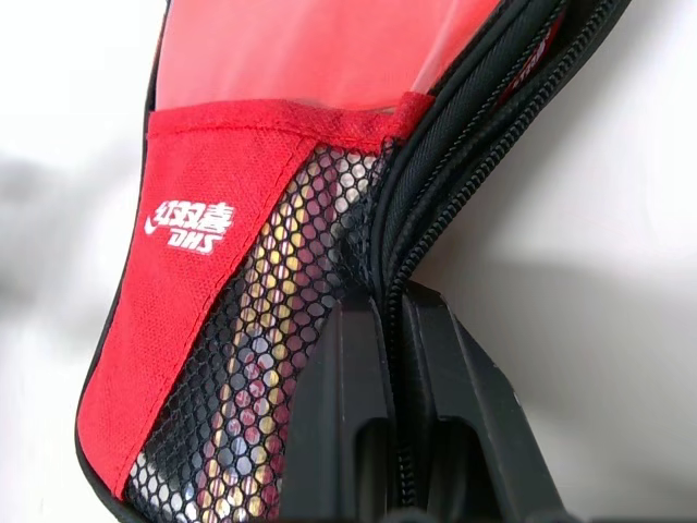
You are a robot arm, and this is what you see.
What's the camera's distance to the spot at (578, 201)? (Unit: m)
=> Roughly 0.102 meters.
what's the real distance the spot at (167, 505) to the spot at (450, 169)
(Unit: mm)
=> roughly 107 millimeters
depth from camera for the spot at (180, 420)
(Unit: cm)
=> 11.5 centimeters from the camera.
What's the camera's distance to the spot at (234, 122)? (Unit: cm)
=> It's 12.5 centimeters away.
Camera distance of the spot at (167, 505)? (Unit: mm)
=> 109 millimeters or so.
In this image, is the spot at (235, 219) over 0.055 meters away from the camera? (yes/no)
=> yes
